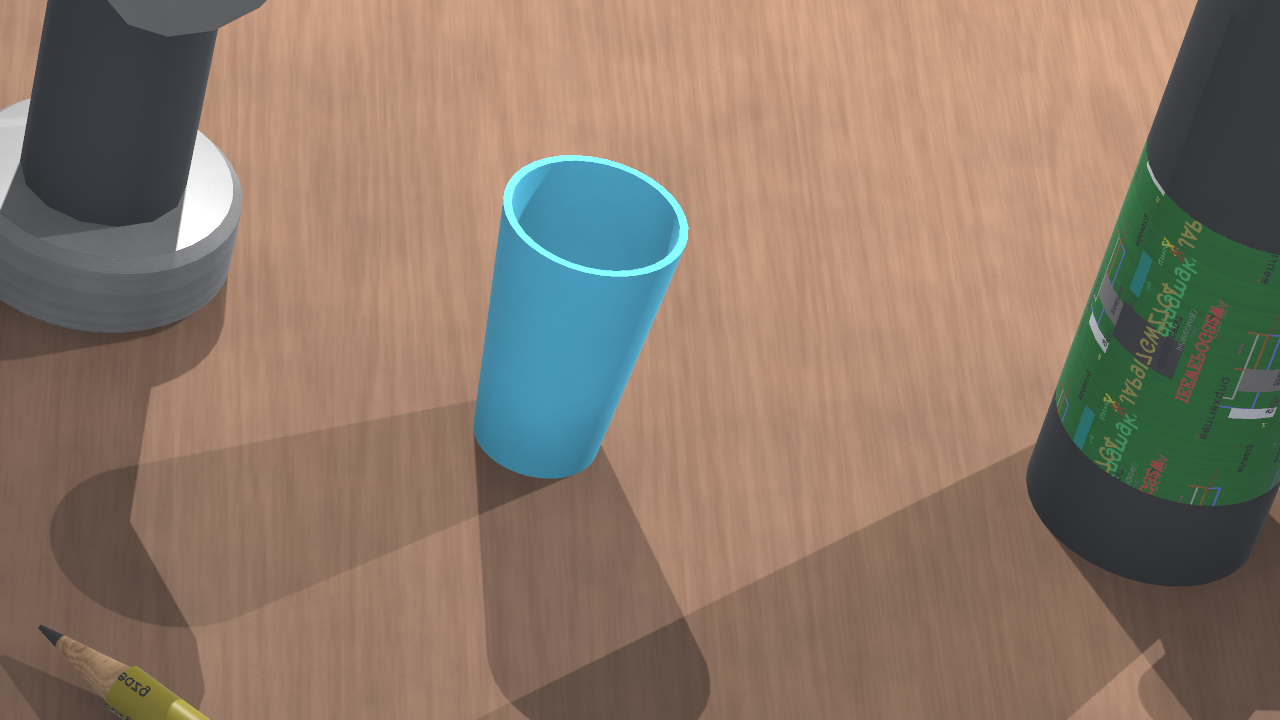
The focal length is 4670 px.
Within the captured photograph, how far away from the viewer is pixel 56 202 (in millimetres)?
1645

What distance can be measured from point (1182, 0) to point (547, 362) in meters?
0.472

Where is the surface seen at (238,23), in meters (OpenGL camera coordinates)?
(-0.156, 0.131, -1.813)

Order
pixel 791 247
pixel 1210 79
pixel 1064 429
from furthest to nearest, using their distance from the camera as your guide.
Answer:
pixel 791 247, pixel 1064 429, pixel 1210 79

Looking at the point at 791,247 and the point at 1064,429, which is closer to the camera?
the point at 1064,429

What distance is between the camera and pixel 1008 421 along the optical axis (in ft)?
5.677

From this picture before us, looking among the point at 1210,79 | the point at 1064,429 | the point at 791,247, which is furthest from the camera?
the point at 791,247

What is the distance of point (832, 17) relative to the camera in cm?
190.4

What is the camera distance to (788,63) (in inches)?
73.75

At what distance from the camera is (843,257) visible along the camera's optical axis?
1784mm

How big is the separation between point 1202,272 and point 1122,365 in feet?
0.184

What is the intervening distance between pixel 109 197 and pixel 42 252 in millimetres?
31

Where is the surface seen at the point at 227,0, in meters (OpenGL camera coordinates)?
(-0.140, 0.122, -1.581)

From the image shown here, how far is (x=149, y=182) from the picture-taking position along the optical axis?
1.640 metres

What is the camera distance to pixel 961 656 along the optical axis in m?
1.626

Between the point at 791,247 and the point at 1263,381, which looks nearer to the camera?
the point at 1263,381

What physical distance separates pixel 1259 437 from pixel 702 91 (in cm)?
31.3

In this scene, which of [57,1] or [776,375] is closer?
[57,1]

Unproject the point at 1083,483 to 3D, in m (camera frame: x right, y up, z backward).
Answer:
(0.158, -0.044, -1.666)

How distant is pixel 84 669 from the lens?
151.3 centimetres

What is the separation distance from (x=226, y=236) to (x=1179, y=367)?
0.340 m

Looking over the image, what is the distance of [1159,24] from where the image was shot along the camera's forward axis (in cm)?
195.3
